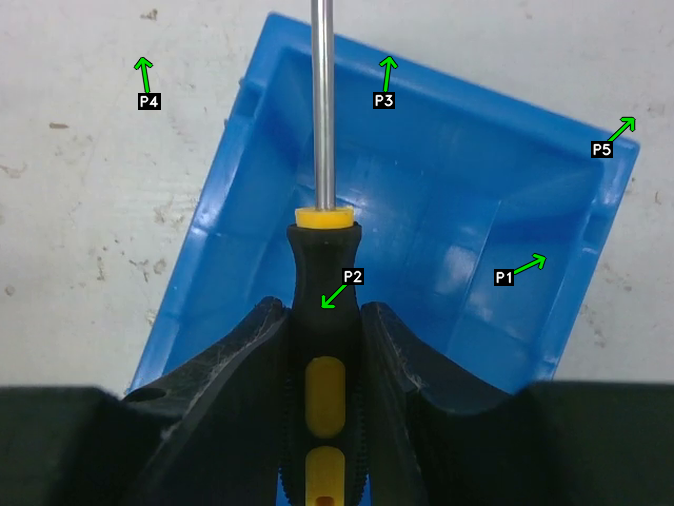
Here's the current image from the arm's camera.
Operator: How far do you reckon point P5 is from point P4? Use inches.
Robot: 12.1 inches
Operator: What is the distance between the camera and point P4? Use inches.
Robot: 11.3 inches
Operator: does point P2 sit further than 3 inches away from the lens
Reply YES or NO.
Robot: YES
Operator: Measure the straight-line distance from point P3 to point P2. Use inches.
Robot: 4.2 inches
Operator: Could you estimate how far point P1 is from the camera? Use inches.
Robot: 7.7 inches
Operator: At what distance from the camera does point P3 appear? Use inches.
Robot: 6.9 inches
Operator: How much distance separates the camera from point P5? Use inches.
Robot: 11.0 inches
